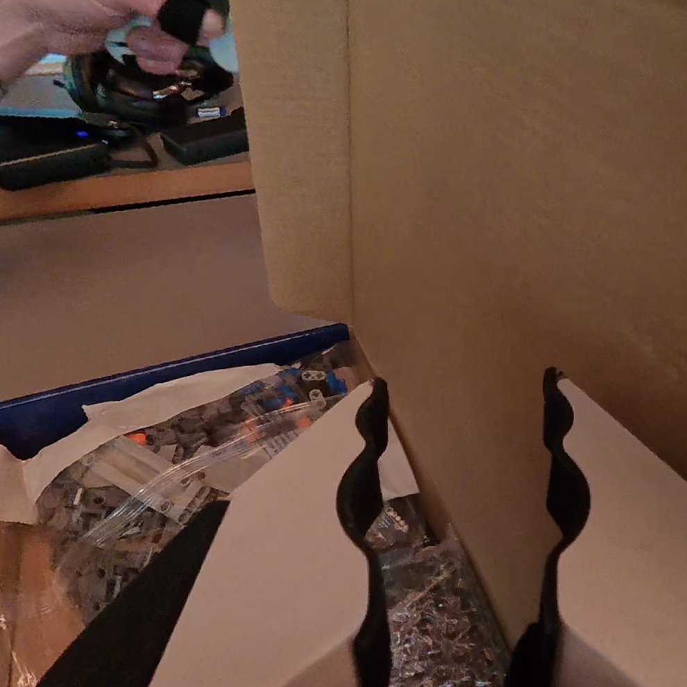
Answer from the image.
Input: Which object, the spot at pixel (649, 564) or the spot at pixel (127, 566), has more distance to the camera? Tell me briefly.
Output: The spot at pixel (127, 566) is the more distant one.
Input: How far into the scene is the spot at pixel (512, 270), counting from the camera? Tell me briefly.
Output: Roughly 17.4cm from the viewpoint.
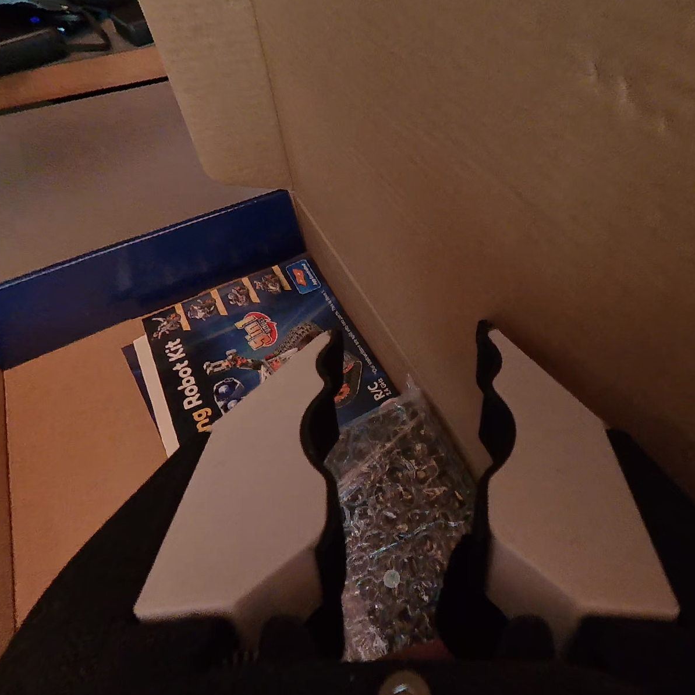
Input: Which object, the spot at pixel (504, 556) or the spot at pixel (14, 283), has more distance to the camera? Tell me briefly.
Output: The spot at pixel (14, 283) is the more distant one.
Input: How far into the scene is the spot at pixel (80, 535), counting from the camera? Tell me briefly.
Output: Roughly 26.5cm from the viewpoint.
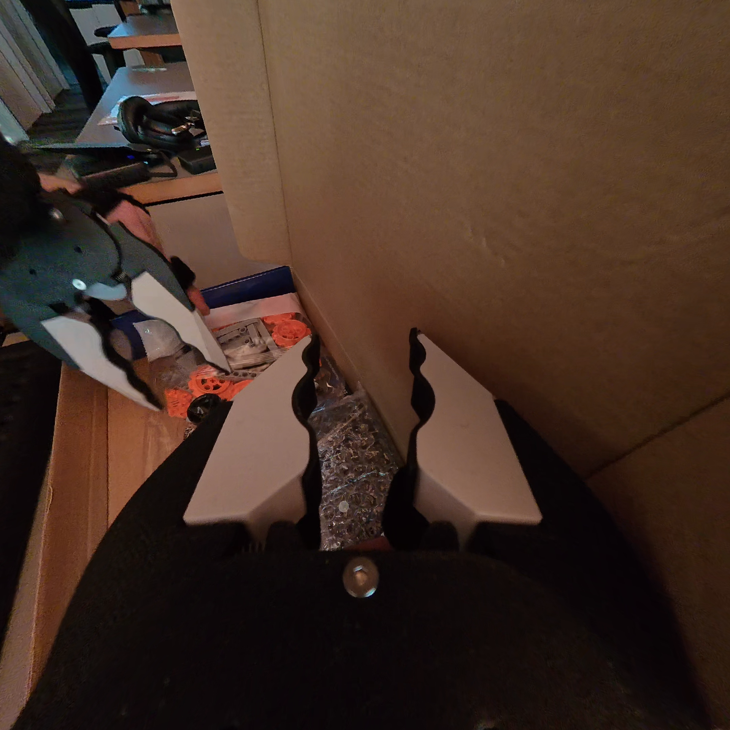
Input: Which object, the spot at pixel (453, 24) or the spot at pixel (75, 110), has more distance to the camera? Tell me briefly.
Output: The spot at pixel (75, 110) is the more distant one.
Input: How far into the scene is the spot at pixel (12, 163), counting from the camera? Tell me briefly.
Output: Roughly 16.8cm from the viewpoint.
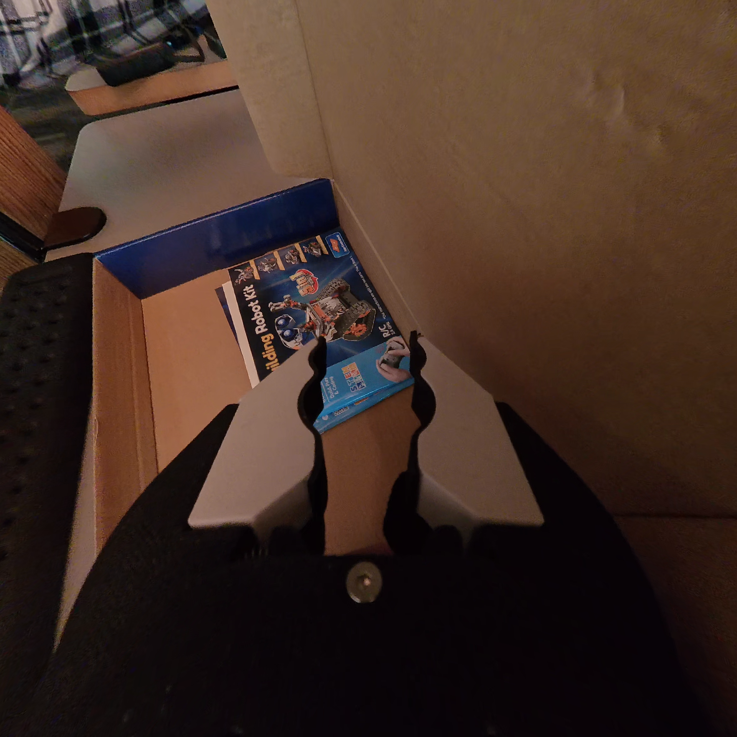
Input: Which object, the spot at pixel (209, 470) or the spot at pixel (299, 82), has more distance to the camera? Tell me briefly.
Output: The spot at pixel (299, 82) is the more distant one.
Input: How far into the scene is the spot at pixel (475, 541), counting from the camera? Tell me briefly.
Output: Roughly 6.4cm from the viewpoint.
